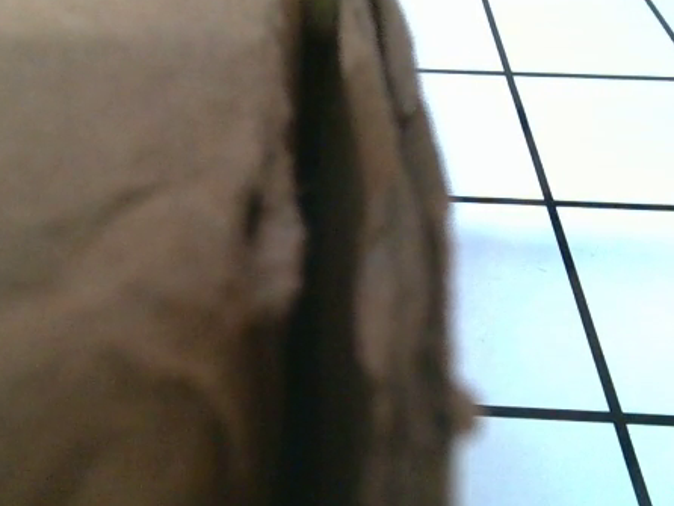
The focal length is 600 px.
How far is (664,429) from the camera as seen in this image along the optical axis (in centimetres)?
19.2

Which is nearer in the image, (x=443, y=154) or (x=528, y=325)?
(x=528, y=325)

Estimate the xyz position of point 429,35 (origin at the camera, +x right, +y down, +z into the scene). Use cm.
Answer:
(5.2, -12.3, 35.5)

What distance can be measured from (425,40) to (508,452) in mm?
246

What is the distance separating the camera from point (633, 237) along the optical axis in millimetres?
251

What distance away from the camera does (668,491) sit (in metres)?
0.178

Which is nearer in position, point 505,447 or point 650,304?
point 505,447

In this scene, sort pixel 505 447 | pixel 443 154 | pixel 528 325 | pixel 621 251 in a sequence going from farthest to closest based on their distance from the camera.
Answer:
pixel 443 154 > pixel 621 251 > pixel 528 325 > pixel 505 447

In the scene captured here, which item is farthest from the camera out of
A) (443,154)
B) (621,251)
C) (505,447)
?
(443,154)

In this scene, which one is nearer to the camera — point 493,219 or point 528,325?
point 528,325

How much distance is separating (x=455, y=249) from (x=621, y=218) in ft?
0.243

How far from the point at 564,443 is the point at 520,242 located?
8.6 cm

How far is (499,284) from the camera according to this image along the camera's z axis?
0.229 m

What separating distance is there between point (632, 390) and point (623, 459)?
1.04 inches

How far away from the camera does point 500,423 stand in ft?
0.622

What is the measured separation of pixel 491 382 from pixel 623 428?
0.135 ft

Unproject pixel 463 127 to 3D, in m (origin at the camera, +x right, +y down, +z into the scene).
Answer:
(0.059, -0.059, 0.296)

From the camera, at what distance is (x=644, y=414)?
0.196 m

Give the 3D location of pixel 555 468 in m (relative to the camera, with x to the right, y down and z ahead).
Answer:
(0.065, 0.065, 0.181)

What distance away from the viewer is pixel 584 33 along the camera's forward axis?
363 millimetres

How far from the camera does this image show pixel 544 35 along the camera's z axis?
0.360 m

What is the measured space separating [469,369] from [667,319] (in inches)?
3.05

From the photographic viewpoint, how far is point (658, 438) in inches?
7.48
